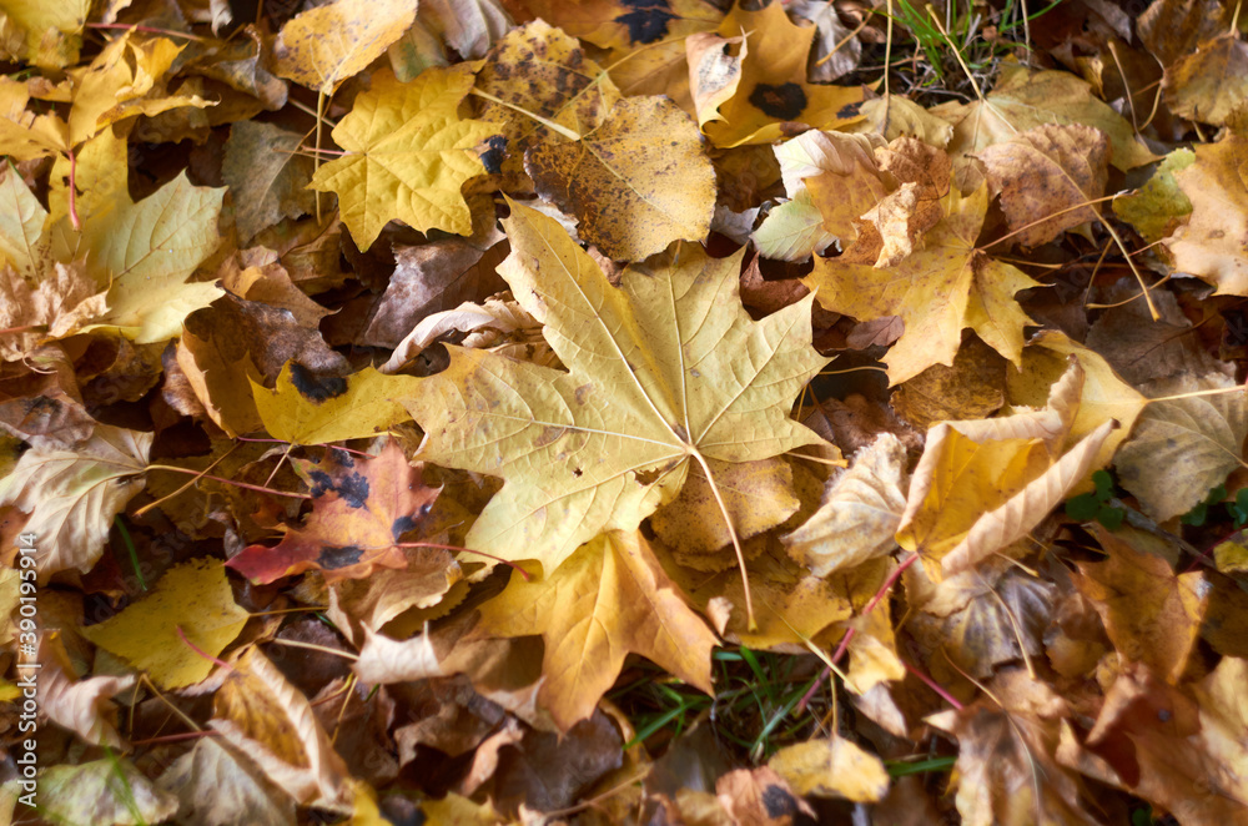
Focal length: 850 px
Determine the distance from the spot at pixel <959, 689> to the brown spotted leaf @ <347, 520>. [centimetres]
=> 22.5 centimetres
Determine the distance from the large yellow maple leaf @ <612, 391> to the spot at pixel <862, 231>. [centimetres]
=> 12.0 centimetres
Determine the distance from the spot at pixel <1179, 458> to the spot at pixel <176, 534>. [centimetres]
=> 39.0 centimetres
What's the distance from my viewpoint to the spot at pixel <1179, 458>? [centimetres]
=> 32.1 centimetres
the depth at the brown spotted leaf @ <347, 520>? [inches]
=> 12.1 inches
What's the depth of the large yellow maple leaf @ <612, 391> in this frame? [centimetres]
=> 30.7 centimetres
